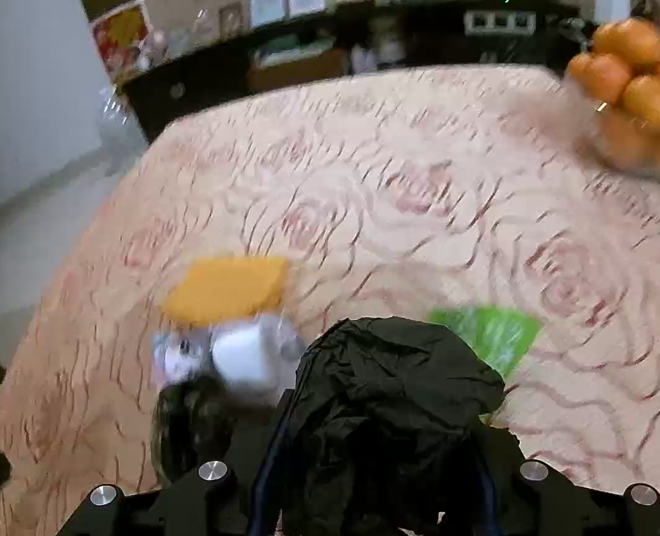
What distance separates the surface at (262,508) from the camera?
around 0.066 meters
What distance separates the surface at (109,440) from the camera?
around 0.200 meters
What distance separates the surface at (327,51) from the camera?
around 1.208 meters
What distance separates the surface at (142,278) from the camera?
around 0.307 meters
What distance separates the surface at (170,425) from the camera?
around 0.143 meters
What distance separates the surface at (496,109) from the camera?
around 0.388 meters
